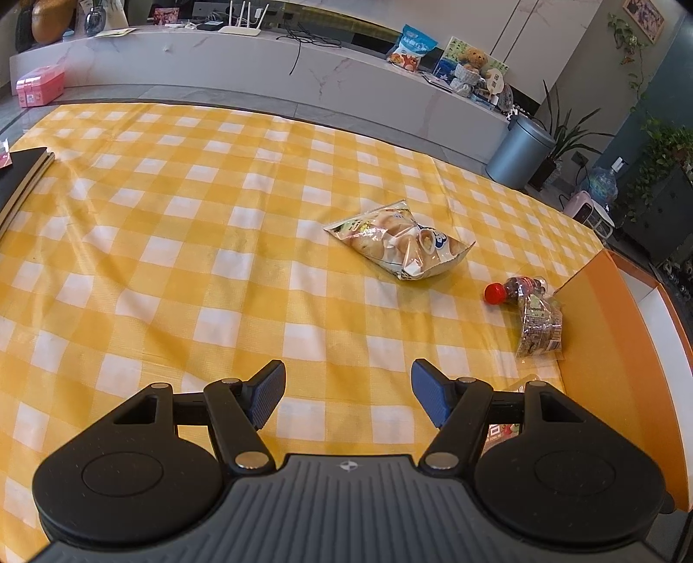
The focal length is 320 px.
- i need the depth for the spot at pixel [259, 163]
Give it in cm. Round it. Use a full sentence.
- Along the camera's viewing axis, the spot at pixel [259, 163] is 33 cm out.
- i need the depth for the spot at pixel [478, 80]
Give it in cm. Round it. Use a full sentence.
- Along the camera's viewing axis, the spot at pixel [478, 80] is 136 cm out.
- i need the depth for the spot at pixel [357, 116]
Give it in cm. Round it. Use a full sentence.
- Along the camera's viewing axis, the spot at pixel [357, 116] is 143 cm out.
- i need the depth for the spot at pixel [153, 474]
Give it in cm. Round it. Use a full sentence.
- Along the camera's viewing axis, the spot at pixel [153, 474] is 5 cm out.
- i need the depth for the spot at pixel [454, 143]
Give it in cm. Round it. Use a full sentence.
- Along the camera's viewing axis, the spot at pixel [454, 143] is 154 cm out.
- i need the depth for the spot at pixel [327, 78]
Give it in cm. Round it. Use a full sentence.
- Along the camera's viewing axis, the spot at pixel [327, 78] is 127 cm out.
